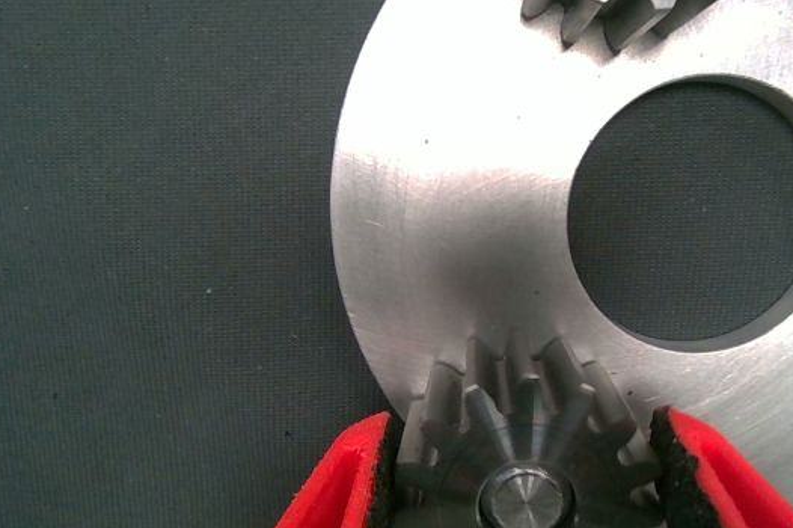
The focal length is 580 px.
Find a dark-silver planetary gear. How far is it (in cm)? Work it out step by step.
Position in the image: (525, 463)
Endpoints: (397, 478), (653, 478)
Size in pixels = 653 - 397 = 256 px
True size ≈ 3.8 cm
Depth = focal length · true size / size in pixels = 580 · 3.8 / 256 = 8.6 cm
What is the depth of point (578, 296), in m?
0.11
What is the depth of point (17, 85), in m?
0.11
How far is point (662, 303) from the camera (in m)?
0.11
